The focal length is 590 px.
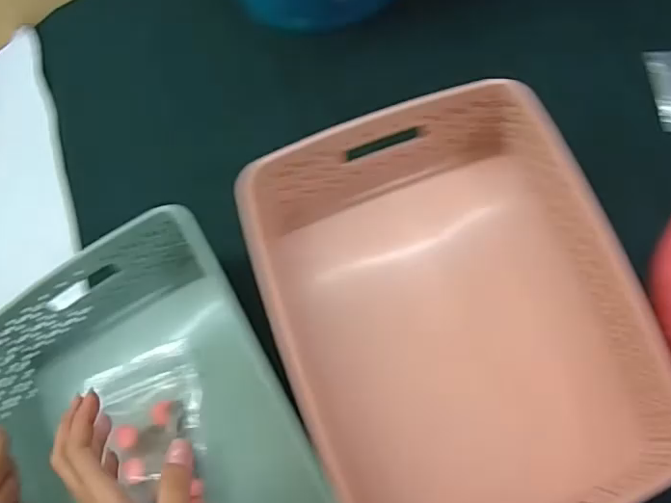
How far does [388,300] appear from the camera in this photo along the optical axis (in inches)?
17.97

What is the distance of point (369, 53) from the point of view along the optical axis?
1.958 feet

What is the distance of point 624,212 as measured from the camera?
61.4 cm

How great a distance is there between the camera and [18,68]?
644 mm

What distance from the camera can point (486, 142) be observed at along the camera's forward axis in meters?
0.468

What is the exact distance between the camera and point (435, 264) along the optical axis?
457mm
